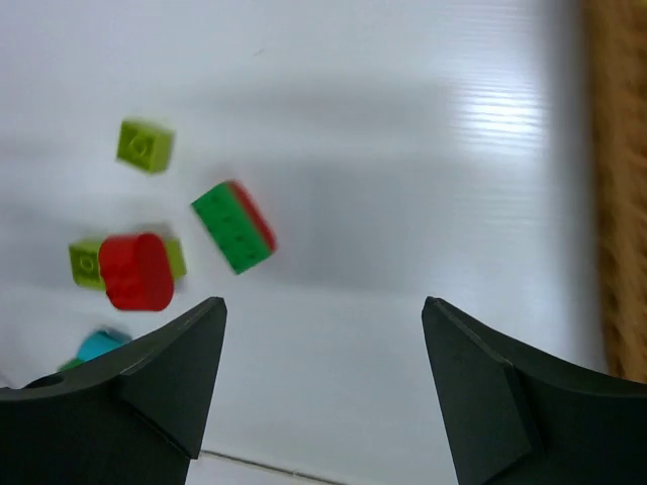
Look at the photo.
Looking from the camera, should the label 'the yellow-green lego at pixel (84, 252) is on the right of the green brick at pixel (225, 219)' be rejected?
yes
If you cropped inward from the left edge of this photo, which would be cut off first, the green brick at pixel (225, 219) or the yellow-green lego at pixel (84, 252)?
the yellow-green lego
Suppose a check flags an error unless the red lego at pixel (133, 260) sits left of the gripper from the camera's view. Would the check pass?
yes
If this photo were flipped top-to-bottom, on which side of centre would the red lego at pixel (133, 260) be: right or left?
left
